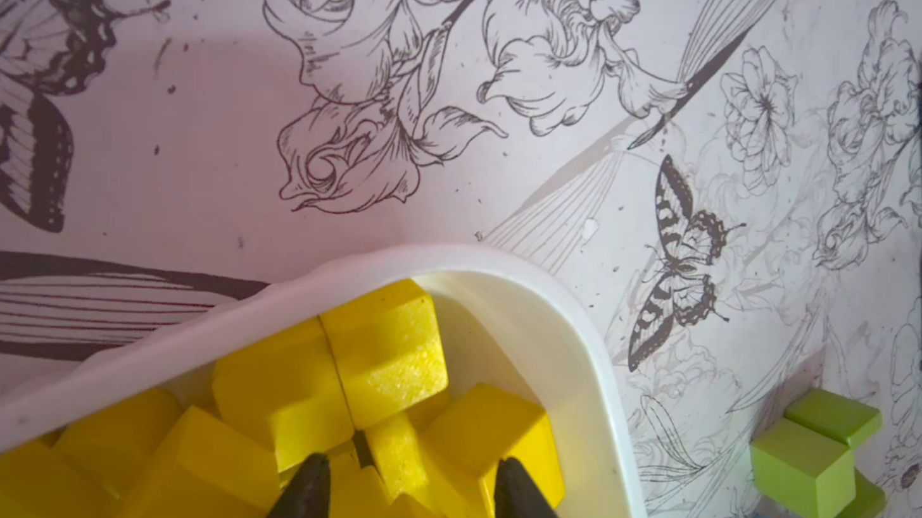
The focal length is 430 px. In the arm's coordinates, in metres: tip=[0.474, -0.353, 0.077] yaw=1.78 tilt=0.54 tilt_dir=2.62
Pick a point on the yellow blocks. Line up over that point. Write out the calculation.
Yellow blocks: pixel (387, 353)
Spot straight below the gripper: (382, 429)
Error right in the image: about 0.001 m
Error up in the image: about 0.020 m
Image right, in the arm's axes = (cos(yaw), sin(yaw)) = (cos(1.78), sin(1.78)) = (-0.208, 0.978)
Image up, in the arm's axes = (-sin(yaw), cos(yaw)) = (-0.978, -0.208)
Move = error right * image right + error up * image up = 0.001 * (-0.208, 0.978) + 0.020 * (-0.978, -0.208) = (-0.020, -0.003) m
Target = tip + move = (0.474, -0.353) + (-0.020, -0.003) = (0.454, -0.356) m
Length of the move = sqrt((-0.020)^2 + (-0.003)^2) = 0.02022 m
Lined up before moving (within 0.02 m)? 0.02022 >= 0.02, so no
